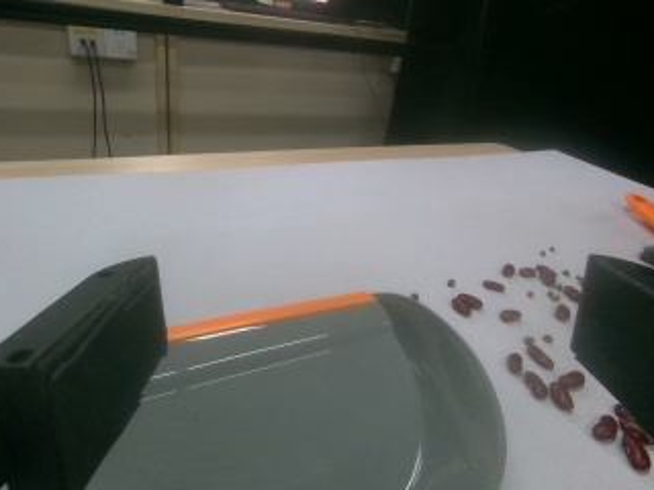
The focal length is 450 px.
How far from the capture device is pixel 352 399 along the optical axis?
201 millimetres

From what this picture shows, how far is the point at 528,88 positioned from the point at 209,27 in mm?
893

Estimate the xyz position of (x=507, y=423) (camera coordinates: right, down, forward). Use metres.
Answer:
(0.084, 0.083, 0.204)

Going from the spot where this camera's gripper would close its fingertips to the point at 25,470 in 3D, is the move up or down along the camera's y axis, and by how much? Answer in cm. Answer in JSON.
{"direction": "down", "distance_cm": 2.2}

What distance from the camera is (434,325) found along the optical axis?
22.3 centimetres

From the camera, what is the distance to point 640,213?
466 millimetres

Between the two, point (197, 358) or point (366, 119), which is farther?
point (366, 119)

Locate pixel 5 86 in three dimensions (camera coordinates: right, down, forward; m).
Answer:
(-0.825, -0.406, 1.124)

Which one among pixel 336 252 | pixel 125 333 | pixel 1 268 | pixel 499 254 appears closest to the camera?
pixel 125 333

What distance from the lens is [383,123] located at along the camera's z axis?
182.3 cm

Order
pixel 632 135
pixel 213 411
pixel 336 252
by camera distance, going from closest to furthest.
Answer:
pixel 213 411 < pixel 336 252 < pixel 632 135

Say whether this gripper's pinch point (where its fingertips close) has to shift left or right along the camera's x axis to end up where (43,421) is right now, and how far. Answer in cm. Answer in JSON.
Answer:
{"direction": "left", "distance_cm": 4.5}

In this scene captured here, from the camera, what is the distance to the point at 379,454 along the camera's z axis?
17.9 cm

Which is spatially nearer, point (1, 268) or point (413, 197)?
point (1, 268)

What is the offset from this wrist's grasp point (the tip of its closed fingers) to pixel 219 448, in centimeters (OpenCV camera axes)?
(-5.0, 7.1, 5.6)

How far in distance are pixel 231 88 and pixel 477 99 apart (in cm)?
82.3

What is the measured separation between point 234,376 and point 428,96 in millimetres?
1493

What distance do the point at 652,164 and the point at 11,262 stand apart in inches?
44.28

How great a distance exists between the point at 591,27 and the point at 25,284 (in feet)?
4.27

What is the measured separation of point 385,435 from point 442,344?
0.174ft

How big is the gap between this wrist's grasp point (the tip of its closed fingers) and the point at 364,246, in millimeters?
221

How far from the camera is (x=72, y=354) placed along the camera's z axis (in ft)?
0.20

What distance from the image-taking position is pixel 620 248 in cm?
40.1

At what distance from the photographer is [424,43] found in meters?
1.41

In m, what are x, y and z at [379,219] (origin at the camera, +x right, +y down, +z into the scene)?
(0.044, -0.022, 0.377)

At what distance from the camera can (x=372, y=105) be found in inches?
69.02
